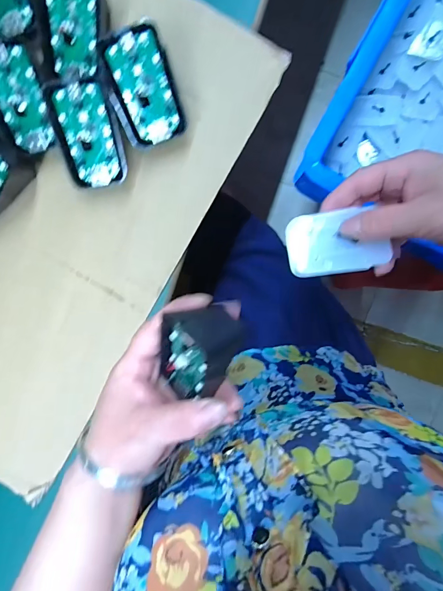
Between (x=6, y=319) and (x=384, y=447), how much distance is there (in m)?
0.31

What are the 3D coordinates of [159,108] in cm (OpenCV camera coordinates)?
(-4.4, -13.3, 25.3)

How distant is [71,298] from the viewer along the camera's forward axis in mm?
301

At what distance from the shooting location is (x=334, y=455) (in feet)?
0.74

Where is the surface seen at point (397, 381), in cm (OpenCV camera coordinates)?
(51.3, 25.1, 103.8)

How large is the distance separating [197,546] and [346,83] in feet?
1.41

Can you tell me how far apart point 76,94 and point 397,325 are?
1072mm

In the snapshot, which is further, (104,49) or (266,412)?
(266,412)

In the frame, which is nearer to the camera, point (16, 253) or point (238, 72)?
point (238, 72)

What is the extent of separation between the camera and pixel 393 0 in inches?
14.12

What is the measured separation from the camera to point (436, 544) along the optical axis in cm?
17.4

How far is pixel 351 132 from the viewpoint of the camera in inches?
19.11

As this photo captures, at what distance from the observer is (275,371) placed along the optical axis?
0.36 metres

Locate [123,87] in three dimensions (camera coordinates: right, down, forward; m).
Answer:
(-0.068, -0.144, 0.248)

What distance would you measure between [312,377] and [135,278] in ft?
0.65

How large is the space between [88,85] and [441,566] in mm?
339

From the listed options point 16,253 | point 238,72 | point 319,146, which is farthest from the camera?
point 319,146

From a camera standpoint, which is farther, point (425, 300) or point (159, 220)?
point (425, 300)

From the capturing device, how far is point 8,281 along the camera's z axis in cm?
30.2

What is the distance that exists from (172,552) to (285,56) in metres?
0.34

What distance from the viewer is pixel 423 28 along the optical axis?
44.2cm

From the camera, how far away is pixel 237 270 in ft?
1.59

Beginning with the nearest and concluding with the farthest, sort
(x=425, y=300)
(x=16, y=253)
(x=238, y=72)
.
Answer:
(x=238, y=72) → (x=16, y=253) → (x=425, y=300)
